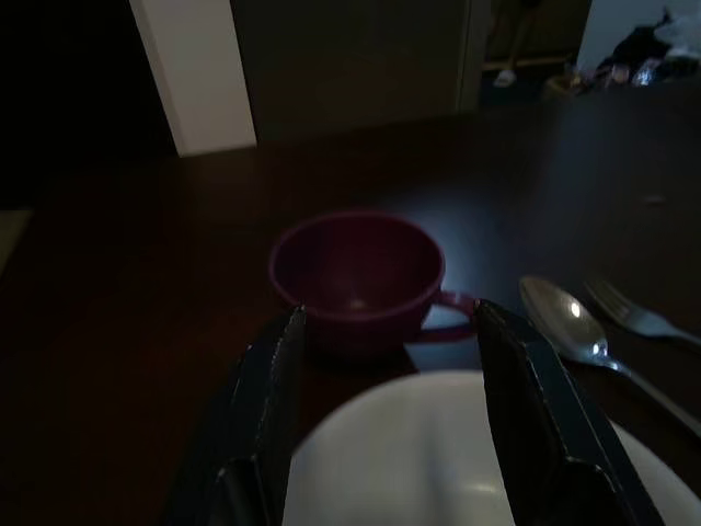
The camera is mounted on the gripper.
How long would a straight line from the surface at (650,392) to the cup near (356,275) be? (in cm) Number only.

17.3

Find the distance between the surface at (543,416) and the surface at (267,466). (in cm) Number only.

4.4

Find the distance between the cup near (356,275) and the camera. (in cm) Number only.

28.6

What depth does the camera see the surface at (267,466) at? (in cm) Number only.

6.9

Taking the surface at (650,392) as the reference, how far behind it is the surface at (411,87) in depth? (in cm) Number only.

73.1

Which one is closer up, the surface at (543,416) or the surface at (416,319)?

surface at (543,416)

